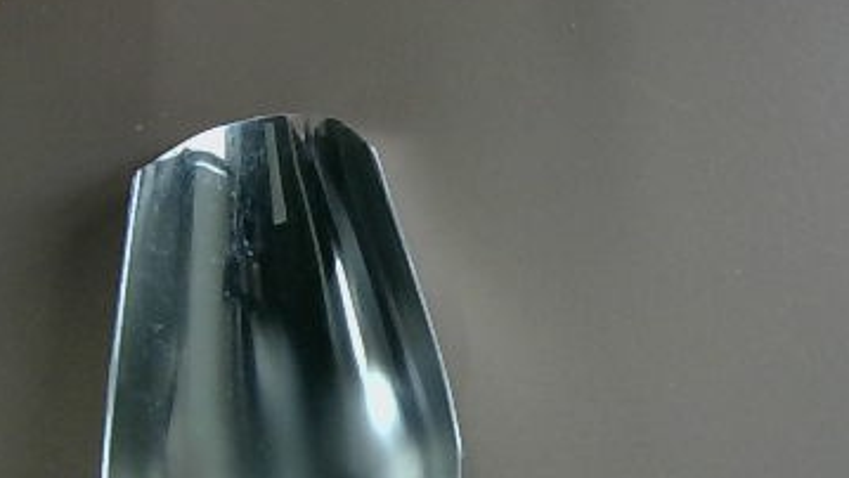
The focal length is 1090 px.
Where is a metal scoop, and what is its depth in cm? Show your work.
Position in the image: (280, 420)
Edge pixels: (106, 401), (453, 418)
Apparent size = √((453 - 106)² + (418 - 401)²) = 347 px
Real size ≈ 9.5 cm
Depth = focal length × real size / apparent size = 1090 × 9.5 / 347 = 29.8 cm
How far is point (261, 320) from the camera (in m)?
0.305
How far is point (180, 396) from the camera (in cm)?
30.0
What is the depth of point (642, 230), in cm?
32.7
